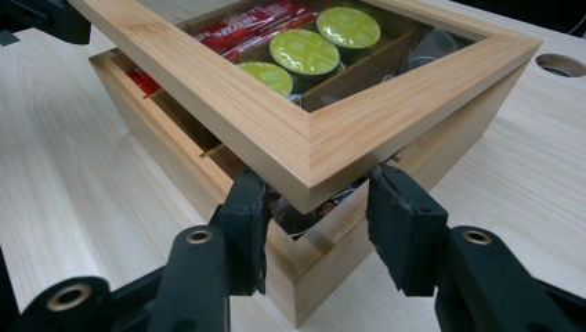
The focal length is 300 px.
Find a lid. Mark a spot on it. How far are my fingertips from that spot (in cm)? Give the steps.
Where the fingertips would meet: pixel (316, 183), depth ≈ 11.2 cm
Lid: pixel (348, 28), depth ≈ 24.5 cm
Ahead = object depth - fingertip depth = 24.5 - 11.2 = 13.3 cm
Right of the fingertips ≈ 3.7 cm
Down from the fingertips ≈ -11.9 cm
Straight-line distance = sqrt(ahead^2 + right^2 + down^2) = sqrt(13.3^2 + 3.7^2 + (-11.9)^2) = 18.2 cm
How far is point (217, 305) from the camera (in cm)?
4.9
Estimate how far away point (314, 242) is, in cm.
12.3
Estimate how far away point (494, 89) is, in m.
0.192
